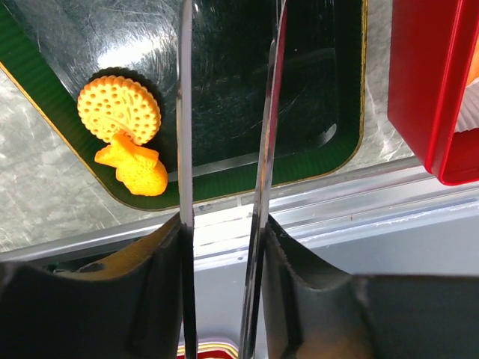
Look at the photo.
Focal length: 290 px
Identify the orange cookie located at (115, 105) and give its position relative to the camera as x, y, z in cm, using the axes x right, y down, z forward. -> (-7.3, -4.5, 17.4)
